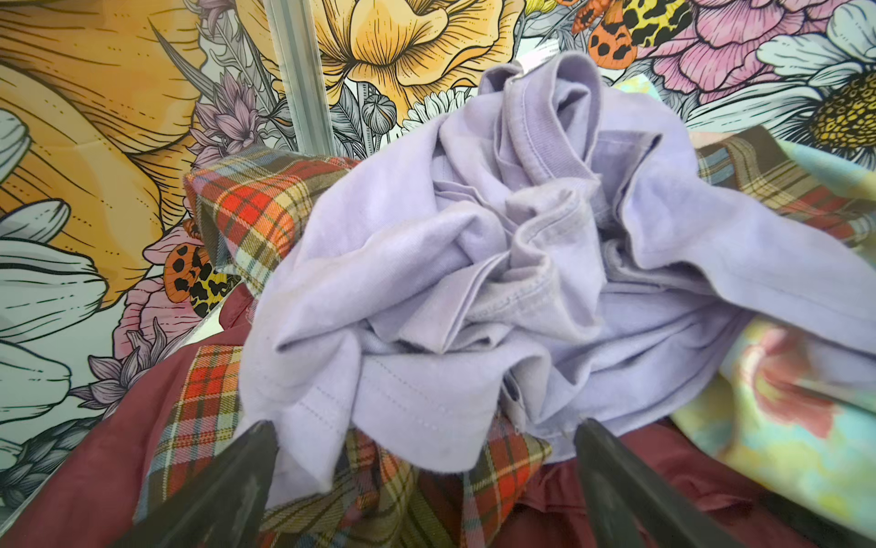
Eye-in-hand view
**If the goal is to get the plaid cloth at pixel (253, 195) farther from the photo's vertical midline, should I tap its right or left side?**
right

**Pulling the pastel floral cloth at pixel (786, 427) toward the side edge of the photo it's farthest from: left or right?**
left

